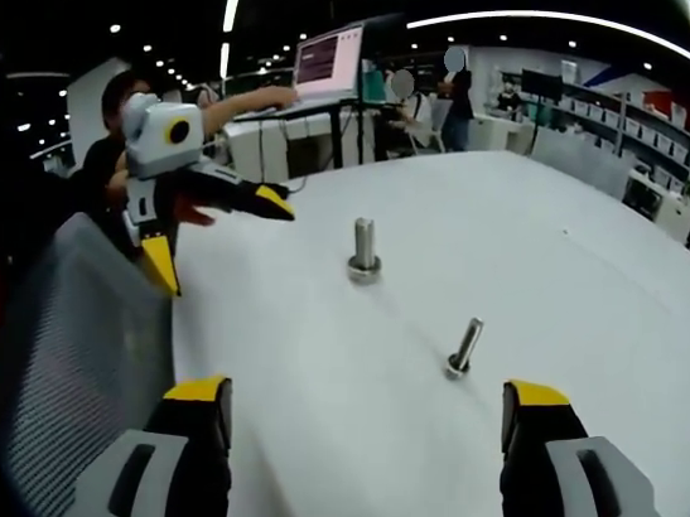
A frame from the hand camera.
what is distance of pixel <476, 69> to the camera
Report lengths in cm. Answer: 297.6 cm
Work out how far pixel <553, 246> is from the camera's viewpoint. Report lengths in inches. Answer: 12.8 in
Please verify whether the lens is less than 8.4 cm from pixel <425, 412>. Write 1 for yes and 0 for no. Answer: 0
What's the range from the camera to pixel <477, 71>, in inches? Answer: 117.0 in
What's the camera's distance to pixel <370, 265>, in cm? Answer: 27.8 cm
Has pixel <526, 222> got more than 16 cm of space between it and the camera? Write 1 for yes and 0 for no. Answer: 1
